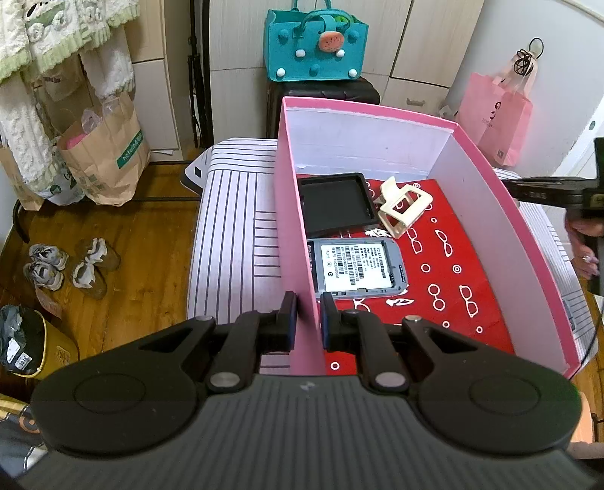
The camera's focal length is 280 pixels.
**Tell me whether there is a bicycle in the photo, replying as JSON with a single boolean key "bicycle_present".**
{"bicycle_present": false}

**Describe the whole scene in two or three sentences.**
A black gripper reaches toward a pink-edged box with a red patterned bottom, which sits on a striped cloth and holds a black tray, a grey device with a white label and a cream-coloured plastic piece. Around it is a room with a wooden floor, where shoes, a paper bag and hanging clothes are on the left and a teal bag stands at the back. On the right, a pink bag hangs on the wall and a hand holds another black device.

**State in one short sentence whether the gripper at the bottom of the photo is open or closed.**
The gripper is open.

**Taking 40 cm as the threshold, is the black square tray at (336, 205) beyond it from the camera?**
Nope

**What is the distance between the camera and the spot at (355, 269) (cm)?**
25.0 cm

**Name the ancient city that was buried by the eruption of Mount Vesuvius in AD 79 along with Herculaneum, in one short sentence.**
The city was Pompeii.

